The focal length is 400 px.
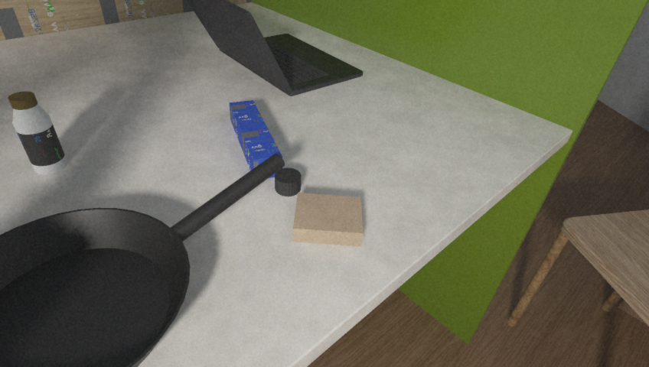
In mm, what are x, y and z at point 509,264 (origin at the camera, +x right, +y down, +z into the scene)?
(483, 211, 1052)

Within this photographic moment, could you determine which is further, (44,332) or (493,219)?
(493,219)

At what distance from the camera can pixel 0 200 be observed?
0.545 meters

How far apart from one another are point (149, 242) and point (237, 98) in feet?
1.414

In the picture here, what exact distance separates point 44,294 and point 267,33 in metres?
0.929

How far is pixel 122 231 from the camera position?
48.4 centimetres

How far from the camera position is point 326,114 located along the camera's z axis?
0.800m

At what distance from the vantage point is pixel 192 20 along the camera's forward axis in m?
1.213

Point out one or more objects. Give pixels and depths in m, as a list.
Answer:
- cap [288,182]: 0.578 m
- bottle [37,134]: 0.557 m
- laptop [257,56]: 0.823 m
- box [328,219]: 0.522 m

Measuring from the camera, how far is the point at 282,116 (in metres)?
0.781

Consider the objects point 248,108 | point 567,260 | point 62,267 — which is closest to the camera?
point 62,267

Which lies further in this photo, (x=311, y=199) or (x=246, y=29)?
(x=246, y=29)

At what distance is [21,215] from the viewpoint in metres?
0.526

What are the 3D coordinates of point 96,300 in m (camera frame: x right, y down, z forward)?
(-0.242, 0.125, 0.429)

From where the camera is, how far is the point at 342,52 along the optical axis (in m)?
1.081

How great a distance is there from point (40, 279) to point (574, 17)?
921mm

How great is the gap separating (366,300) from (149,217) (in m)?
0.270

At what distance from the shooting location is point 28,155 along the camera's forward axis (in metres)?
0.577
